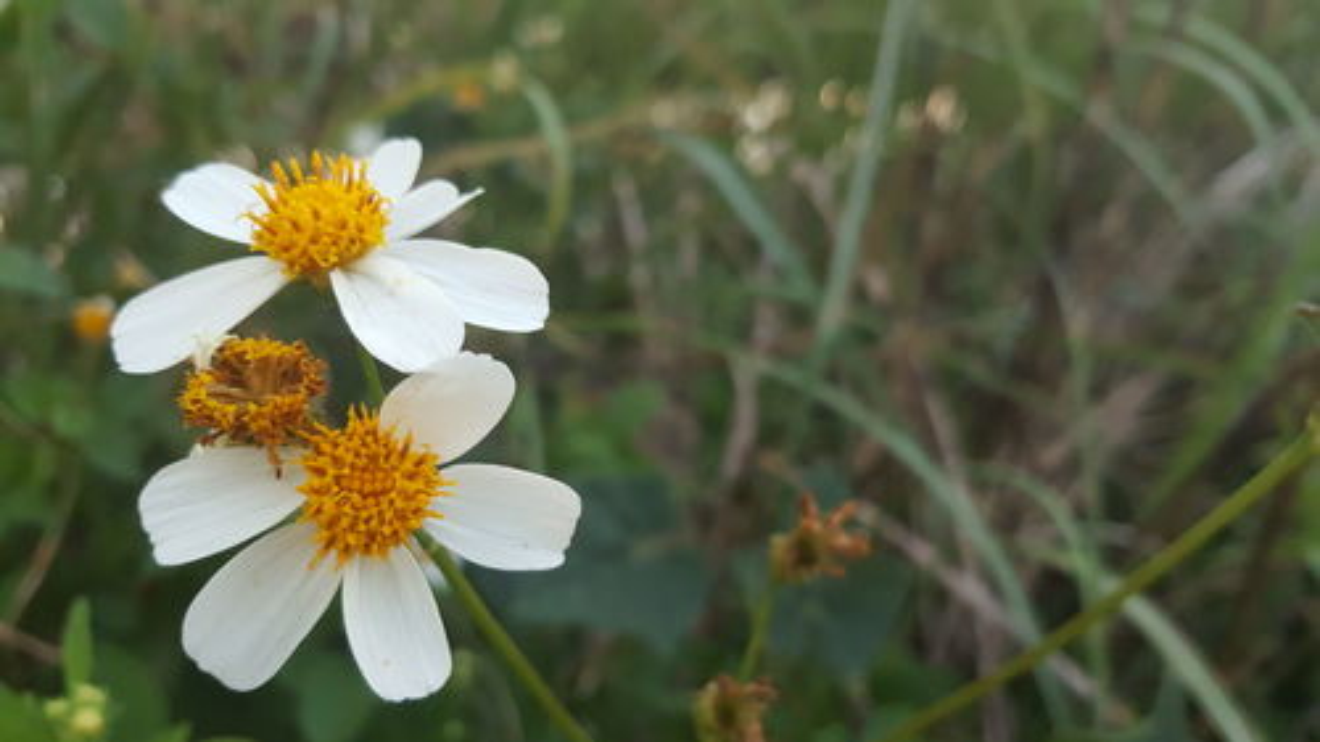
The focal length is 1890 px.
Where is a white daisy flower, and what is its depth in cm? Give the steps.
Pixel: (357, 529)
Edge pixels: (188, 608), (558, 481)
Size in the image = sqrt((558 - 188)**2 + (608 - 481)**2) = 391 px
Physical size ~ 2.5 cm
Depth = focal length * physical size / size in the image = 1890 * 2.5 / 391 = 12.1 cm
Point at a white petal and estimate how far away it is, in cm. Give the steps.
Pixel: (191, 312)
Edge pixels: (114, 352), (278, 265)
Size in the image = sqrt((278 - 114)**2 + (352 - 265)**2) = 186 px
Physical size ~ 1.2 cm
Depth = focal length * physical size / size in the image = 1890 * 1.2 / 186 = 12.2 cm
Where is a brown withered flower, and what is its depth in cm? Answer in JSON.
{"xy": [254, 394], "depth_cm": 12.0}
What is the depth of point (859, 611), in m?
0.173
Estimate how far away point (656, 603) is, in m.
0.170
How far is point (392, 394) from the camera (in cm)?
12.3
